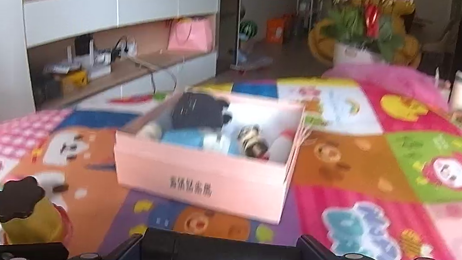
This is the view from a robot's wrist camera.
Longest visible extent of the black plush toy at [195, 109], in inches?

~2.8 in

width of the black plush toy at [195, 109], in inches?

~1.9 in

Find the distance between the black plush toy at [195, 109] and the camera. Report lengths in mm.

~434 mm

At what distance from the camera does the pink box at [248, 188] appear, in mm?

~326 mm

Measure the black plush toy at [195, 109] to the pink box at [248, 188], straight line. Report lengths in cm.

~15.9 cm

